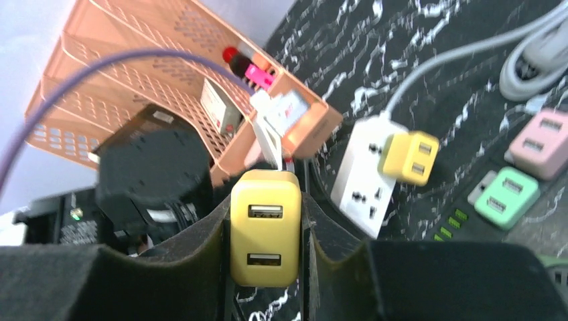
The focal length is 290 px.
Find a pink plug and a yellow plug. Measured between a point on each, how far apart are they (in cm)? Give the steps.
Pink plug: pixel (539, 146), depth ≈ 20.9 cm
Yellow plug: pixel (265, 193), depth ≈ 10.3 cm
Offset across the image ≈ 19.4 cm
Depth offset = 20.9 - 10.3 = 10.6 cm
Total distance = √(offset across the image² + depth offset²) = √(19.4² + 10.6²) = 22.1 cm
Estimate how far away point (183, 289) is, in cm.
6.5
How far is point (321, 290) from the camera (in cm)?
7.6
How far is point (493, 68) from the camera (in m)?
0.309
